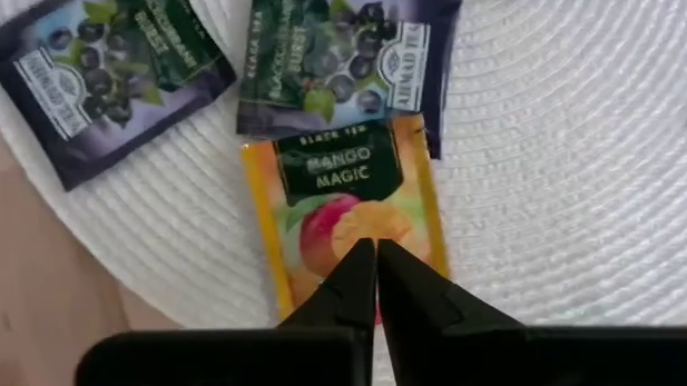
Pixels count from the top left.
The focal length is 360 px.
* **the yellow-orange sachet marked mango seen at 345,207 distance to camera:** 5.0 inches
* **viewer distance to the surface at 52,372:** 5.2 inches
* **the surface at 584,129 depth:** 5.5 inches
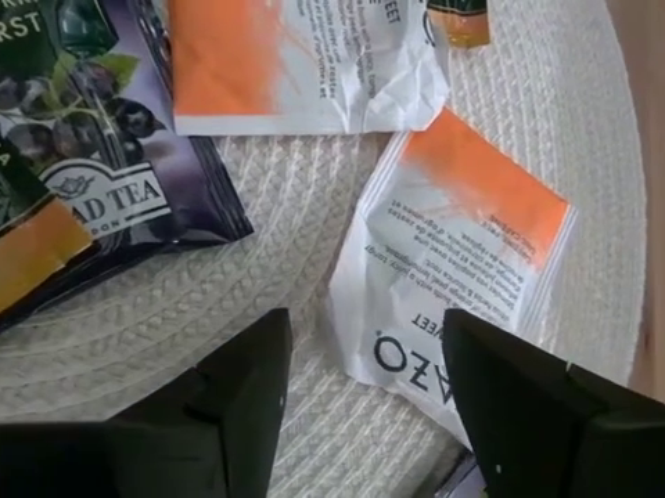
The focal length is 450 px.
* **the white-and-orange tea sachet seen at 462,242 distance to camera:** 5.1 inches
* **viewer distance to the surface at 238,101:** 4.2 inches
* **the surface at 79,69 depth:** 3.7 inches
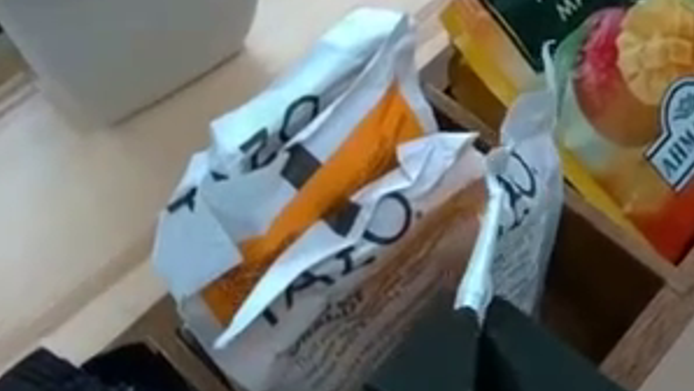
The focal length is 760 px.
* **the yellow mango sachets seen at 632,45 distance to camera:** 6.5 inches
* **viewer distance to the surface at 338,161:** 5.0 inches
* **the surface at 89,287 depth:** 8.1 inches
